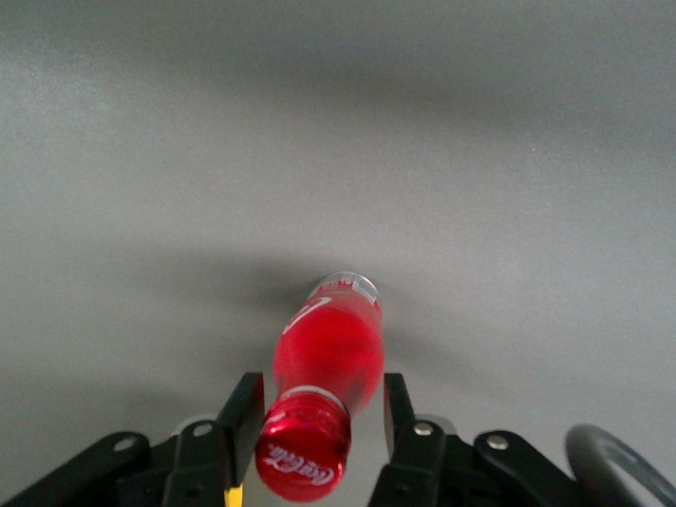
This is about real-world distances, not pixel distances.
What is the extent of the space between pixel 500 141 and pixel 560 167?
0.043m

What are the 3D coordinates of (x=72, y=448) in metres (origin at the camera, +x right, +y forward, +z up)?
(-0.207, 0.309, -0.149)

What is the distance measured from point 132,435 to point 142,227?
0.210m

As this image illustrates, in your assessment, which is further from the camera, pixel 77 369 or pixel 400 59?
pixel 77 369

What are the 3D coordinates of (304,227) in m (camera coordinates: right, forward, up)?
(-0.026, 0.279, 0.018)

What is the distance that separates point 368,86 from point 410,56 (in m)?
0.033

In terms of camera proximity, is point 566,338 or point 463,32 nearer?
point 463,32

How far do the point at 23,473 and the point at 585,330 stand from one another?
43.1 centimetres

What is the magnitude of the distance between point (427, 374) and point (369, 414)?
0.051m

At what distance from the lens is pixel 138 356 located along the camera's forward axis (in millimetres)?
297

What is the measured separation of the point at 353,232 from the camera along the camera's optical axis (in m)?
0.278

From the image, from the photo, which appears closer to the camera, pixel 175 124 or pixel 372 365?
pixel 372 365

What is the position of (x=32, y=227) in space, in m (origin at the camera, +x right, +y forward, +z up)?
(-0.223, 0.289, 0.019)

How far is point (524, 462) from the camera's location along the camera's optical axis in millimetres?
91

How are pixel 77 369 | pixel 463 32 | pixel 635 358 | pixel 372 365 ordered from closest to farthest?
pixel 372 365 → pixel 463 32 → pixel 635 358 → pixel 77 369

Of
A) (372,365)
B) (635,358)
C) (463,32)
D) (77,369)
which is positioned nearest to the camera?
(372,365)

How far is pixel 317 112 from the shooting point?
26.9cm

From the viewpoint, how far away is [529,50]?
10.11 inches

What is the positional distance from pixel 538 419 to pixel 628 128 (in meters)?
0.206

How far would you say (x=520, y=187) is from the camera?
26.8 cm

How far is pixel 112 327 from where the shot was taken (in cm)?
29.5

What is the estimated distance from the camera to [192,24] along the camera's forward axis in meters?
0.266

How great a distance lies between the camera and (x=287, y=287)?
0.285 meters
